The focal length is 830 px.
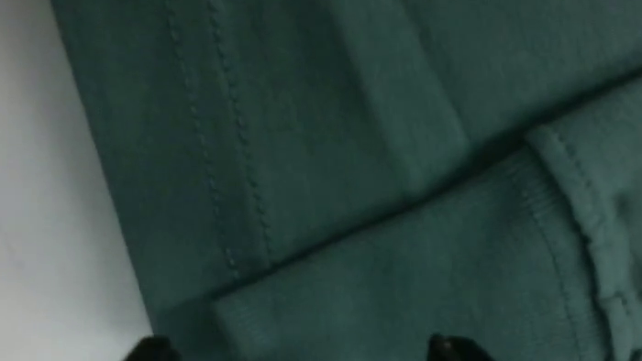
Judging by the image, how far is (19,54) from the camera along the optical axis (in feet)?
0.40

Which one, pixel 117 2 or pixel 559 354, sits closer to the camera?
pixel 117 2

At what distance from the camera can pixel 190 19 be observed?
0.412 ft

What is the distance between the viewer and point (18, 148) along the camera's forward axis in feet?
0.42

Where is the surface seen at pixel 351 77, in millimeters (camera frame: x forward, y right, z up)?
(130, 5, 16)

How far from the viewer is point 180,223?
5.25 inches

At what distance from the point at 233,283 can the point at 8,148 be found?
0.136ft

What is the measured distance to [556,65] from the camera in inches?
5.31

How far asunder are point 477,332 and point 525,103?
1.65 inches

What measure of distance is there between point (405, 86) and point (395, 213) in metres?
0.02

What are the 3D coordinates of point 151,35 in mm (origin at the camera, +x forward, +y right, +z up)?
(127, -26, 22)

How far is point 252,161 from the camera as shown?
0.433 feet

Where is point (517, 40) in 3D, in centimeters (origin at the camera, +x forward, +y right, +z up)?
(13.3, 3.1, 2.2)

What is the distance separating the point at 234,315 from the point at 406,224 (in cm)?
3.2

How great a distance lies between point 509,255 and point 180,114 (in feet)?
0.20

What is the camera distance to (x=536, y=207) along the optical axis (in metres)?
0.14

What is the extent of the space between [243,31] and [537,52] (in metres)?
0.05

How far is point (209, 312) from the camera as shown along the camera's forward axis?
0.14 m

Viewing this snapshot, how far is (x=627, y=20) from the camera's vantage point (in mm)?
134
